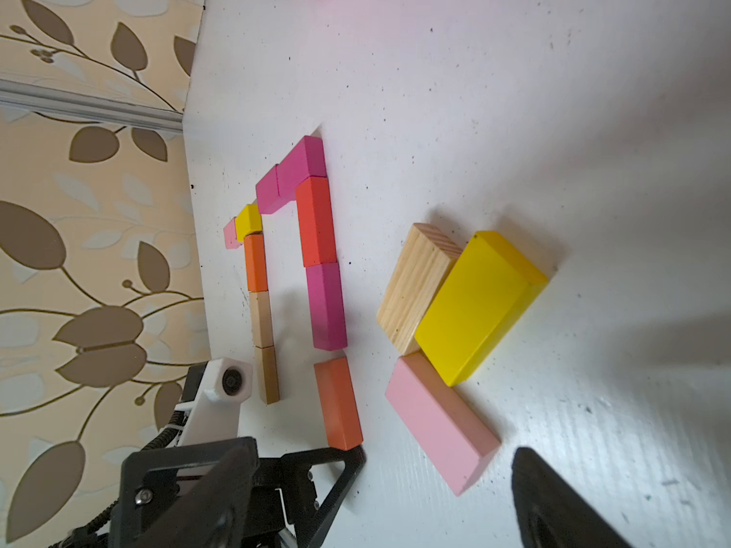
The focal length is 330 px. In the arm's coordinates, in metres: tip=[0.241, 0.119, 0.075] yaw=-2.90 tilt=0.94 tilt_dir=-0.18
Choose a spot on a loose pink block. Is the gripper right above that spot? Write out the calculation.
Loose pink block: at (440, 424)
Where the gripper would land: (505, 400)
Offset right in the image ≈ -0.025 m
Offset up in the image ≈ -0.017 m
Image right, in the arm's axes = (cos(yaw), sin(yaw)) = (cos(-2.90), sin(-2.90)) = (-0.971, -0.239)
Image up, in the arm's axes = (-sin(yaw), cos(yaw)) = (0.239, -0.971)
Move = offset right × image right + offset up × image up = -0.025 × (-0.971, -0.239) + (-0.017) × (0.239, -0.971) = (0.020, 0.022) m
Target = tip + move = (0.241, 0.119) + (0.020, 0.022) = (0.261, 0.141) m
Distance to move = √(0.020² + 0.022²) = 0.030 m
Lined up (within 0.02 m)? 0.030 ≥ 0.02, so no
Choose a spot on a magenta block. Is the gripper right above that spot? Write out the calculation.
Magenta block: at (326, 305)
Where the gripper would land: (505, 400)
Offset right in the image ≈ -0.129 m
Offset up in the image ≈ 0.020 m
Image right, in the arm's axes = (cos(yaw), sin(yaw)) = (cos(-2.90), sin(-2.90)) = (-0.971, -0.239)
Image up, in the arm's axes = (-sin(yaw), cos(yaw)) = (0.239, -0.971)
Move = offset right × image right + offset up × image up = -0.129 × (-0.971, -0.239) + 0.020 × (0.239, -0.971) = (0.130, 0.011) m
Target = tip + move = (0.241, 0.119) + (0.130, 0.011) = (0.371, 0.130) m
Distance to move = √(0.130² + 0.011²) = 0.130 m
Lined up (within 0.02 m)? 0.130 ≥ 0.02, so no
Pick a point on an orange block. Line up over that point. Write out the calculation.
Orange block: at (338, 402)
Where the gripper would land: (505, 400)
Offset right in the image ≈ -0.116 m
Offset up in the image ≈ -0.043 m
Image right, in the arm's axes = (cos(yaw), sin(yaw)) = (cos(-2.90), sin(-2.90)) = (-0.971, -0.239)
Image up, in the arm's axes = (-sin(yaw), cos(yaw)) = (0.239, -0.971)
Move = offset right × image right + offset up × image up = -0.116 × (-0.971, -0.239) + (-0.043) × (0.239, -0.971) = (0.102, 0.069) m
Target = tip + move = (0.241, 0.119) + (0.102, 0.069) = (0.343, 0.188) m
Distance to move = √(0.102² + 0.069²) = 0.123 m
Lined up before moving (within 0.02 m)? 0.123 ≥ 0.02, so no
